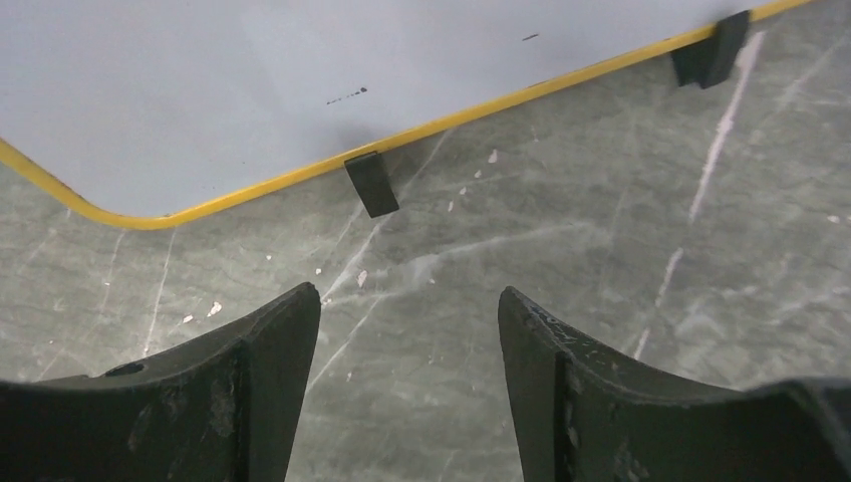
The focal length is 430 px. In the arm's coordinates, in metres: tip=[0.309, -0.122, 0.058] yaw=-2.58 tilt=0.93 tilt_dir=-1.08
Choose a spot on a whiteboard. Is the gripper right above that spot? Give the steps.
Whiteboard: at (176, 99)
Spot straight below the gripper: (400, 285)
Error right in the picture ≈ -0.073 m
Error up in the picture ≈ 0.061 m
Picture right, in the arm's axes = (cos(yaw), sin(yaw)) = (cos(-2.58), sin(-2.58)) = (-0.846, -0.533)
Picture up, in the arm's axes = (-sin(yaw), cos(yaw)) = (0.533, -0.846)
Move = error right * picture right + error up * picture up = -0.073 * (-0.846, -0.533) + 0.061 * (0.533, -0.846) = (0.094, -0.013) m
Goal = tip + move = (0.309, -0.122) + (0.094, -0.013) = (0.403, -0.135) m
Length of the move = sqrt(0.094^2 + (-0.013)^2) = 0.095 m
Lined up (within 0.02 m)? 0.095 >= 0.02, so no
